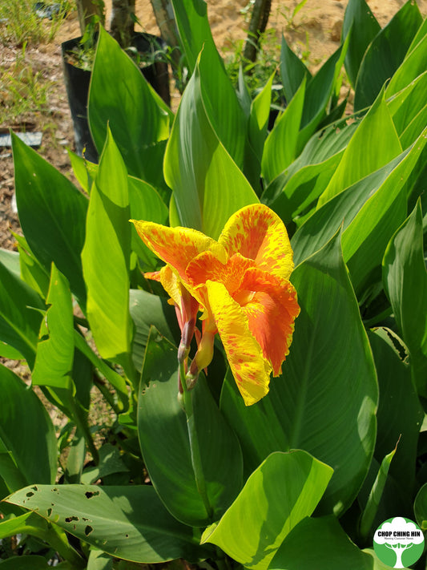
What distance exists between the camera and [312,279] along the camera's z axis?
1.96 ft

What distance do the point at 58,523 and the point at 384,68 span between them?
3.78 feet

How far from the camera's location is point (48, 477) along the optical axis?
800 millimetres

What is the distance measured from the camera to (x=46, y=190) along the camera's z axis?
2.83 ft

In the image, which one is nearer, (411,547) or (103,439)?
(411,547)

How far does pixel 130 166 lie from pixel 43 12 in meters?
2.81

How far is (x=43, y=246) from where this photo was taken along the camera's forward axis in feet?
2.85

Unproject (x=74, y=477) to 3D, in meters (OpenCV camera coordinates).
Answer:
(-0.24, 0.33, 0.89)

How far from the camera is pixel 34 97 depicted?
2.55 meters

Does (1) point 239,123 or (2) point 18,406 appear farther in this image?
(1) point 239,123

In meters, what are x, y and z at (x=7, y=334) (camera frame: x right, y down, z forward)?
(-0.33, 0.08, 0.83)

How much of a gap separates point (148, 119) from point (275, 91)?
128cm

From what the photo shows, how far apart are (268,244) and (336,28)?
9.98 ft

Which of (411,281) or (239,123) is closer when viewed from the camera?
(411,281)

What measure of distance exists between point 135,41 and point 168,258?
208cm

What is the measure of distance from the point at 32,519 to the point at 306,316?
0.47 meters

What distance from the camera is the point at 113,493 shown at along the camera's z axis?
72 cm

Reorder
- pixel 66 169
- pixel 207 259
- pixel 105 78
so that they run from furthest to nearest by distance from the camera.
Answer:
pixel 66 169
pixel 105 78
pixel 207 259

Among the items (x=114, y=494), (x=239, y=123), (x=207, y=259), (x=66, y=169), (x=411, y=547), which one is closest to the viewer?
(x=207, y=259)

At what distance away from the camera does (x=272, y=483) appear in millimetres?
532

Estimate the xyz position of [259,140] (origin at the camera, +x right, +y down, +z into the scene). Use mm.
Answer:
(110, -347, 1238)

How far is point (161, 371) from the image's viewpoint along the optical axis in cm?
72

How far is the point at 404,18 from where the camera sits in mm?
1224
